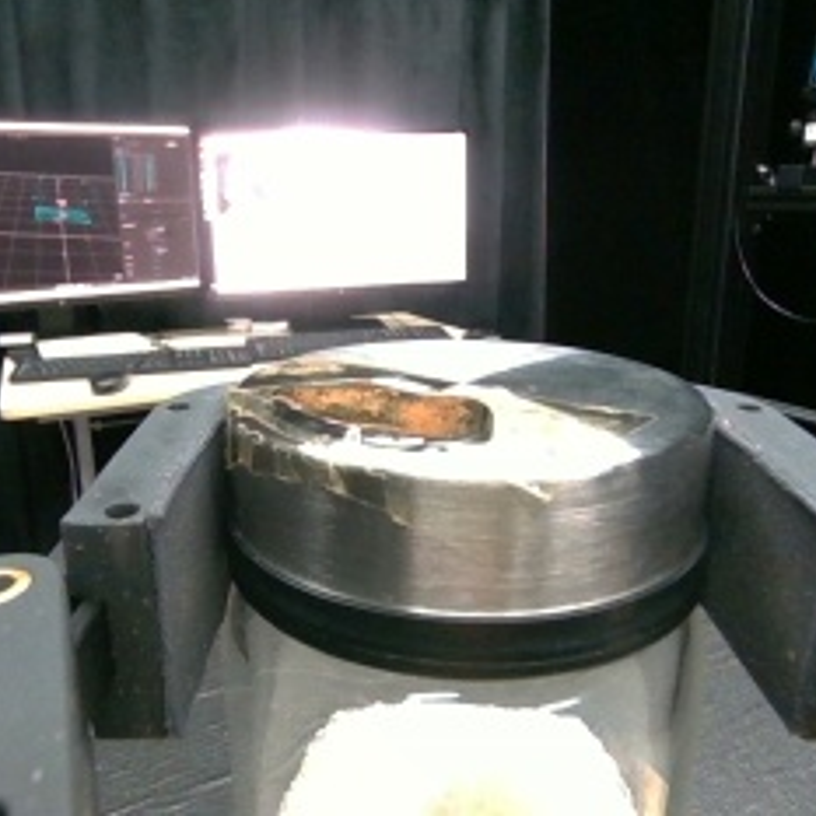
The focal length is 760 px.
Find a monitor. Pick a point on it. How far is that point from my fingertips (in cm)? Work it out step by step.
Where the fingertips would meet: at (441, 447), depth ≈ 11.4 cm
Monitor: at (36, 211), depth ≈ 165.9 cm
Ahead = object depth - fingertip depth = 165.9 - 11.4 = 154.5 cm
Right of the fingertips ≈ -75.4 cm
Down from the fingertips ≈ -41.3 cm
Distance = sqrt(ahead^2 + right^2 + down^2) = sqrt(154.5^2 + (-75.4)^2 + (-41.3)^2) = 176.8 cm
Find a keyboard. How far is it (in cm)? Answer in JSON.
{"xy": [61, 369], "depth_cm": 155.2}
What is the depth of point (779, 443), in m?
0.086
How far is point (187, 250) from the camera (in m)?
1.839
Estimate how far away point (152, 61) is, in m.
1.879
